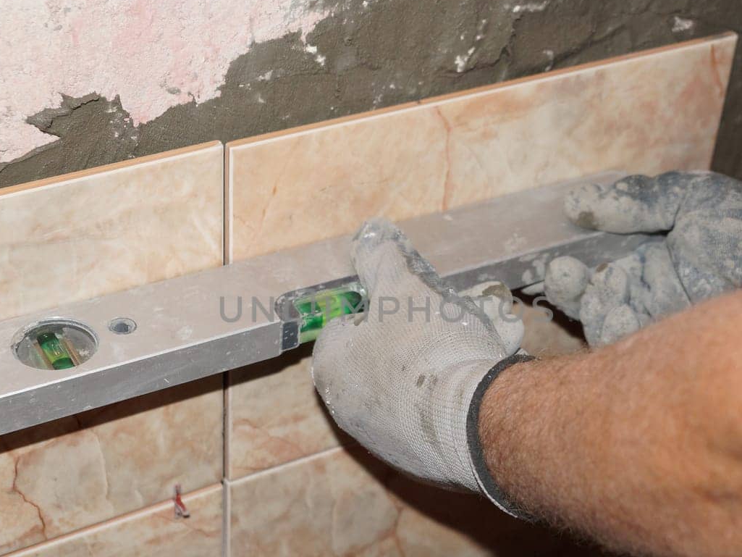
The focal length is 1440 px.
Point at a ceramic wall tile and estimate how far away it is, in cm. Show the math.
Location: (447, 178)
Opposite edges: (231, 400), (731, 35)
Size in the image = sqrt((731 - 231)^2 + (400 - 35)^2) = 619 px
Physical size: about 36.6 cm
Depth = focal length * physical size / size in the image = 1440 * 36.6 / 619 = 85.1 cm
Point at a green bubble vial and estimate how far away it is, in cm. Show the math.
Location: (327, 308)
Opposite edges: (300, 324), (362, 288)
Size in the image = sqrt((362 - 300)^2 + (324 - 288)^2) = 72 px
Physical size: about 4.0 cm
Depth = focal length * physical size / size in the image = 1440 * 4.0 / 72 = 80.0 cm
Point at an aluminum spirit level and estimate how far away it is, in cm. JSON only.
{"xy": [188, 327], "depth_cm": 74.2}
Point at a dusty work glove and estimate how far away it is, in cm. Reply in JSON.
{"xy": [707, 245], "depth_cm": 81.6}
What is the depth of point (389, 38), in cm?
78.8
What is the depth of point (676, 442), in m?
0.647
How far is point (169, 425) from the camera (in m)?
0.826
